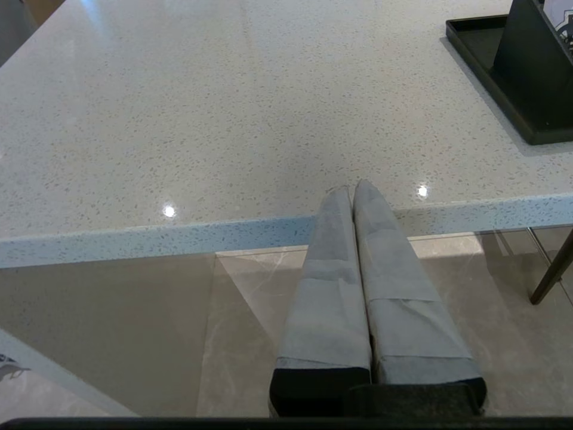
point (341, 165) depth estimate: 329 mm.
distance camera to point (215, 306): 1264 mm.
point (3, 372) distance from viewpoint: 1162 mm.
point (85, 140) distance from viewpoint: 400 mm.
